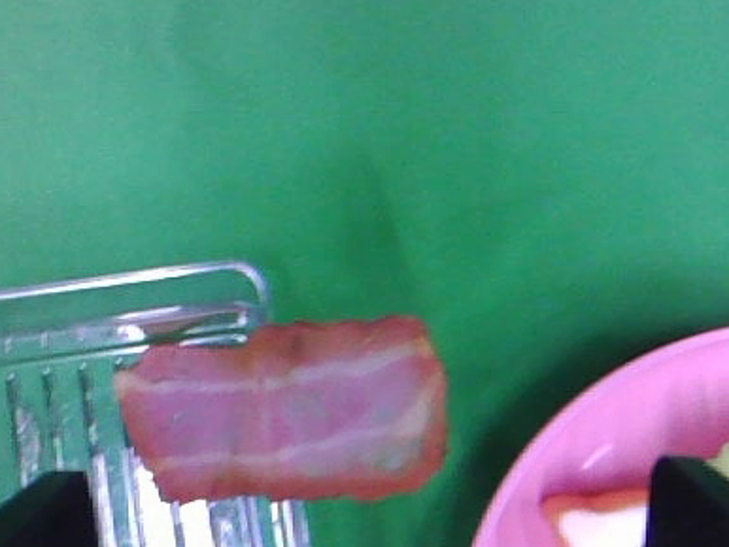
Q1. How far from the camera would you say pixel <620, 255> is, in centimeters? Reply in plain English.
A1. Pixel <620, 255> appears at a camera distance of 30.6 centimeters.

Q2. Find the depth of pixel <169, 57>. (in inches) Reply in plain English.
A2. The estimated depth of pixel <169, 57> from the camera is 12.0 inches.

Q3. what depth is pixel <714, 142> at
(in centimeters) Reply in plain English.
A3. In this image, the depth of pixel <714, 142> is roughly 31.3 centimeters.

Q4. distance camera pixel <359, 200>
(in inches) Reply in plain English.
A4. Seen from the camera, pixel <359, 200> lies at a depth of 11.9 inches.

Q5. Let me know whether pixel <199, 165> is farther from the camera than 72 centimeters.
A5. No.

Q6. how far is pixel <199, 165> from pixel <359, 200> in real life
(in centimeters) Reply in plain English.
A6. The distance from pixel <359, 200> to pixel <199, 165> is 5.3 centimeters.

